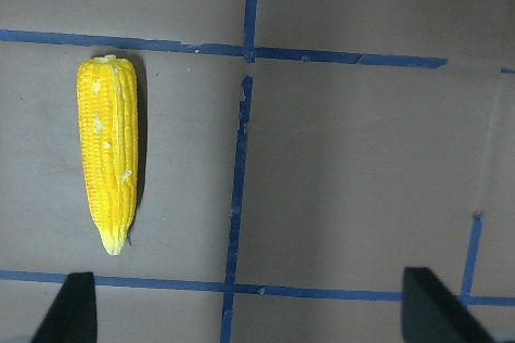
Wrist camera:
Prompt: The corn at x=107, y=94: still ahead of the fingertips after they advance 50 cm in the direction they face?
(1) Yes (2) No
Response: 2

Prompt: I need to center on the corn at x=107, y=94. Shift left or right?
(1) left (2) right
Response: 1

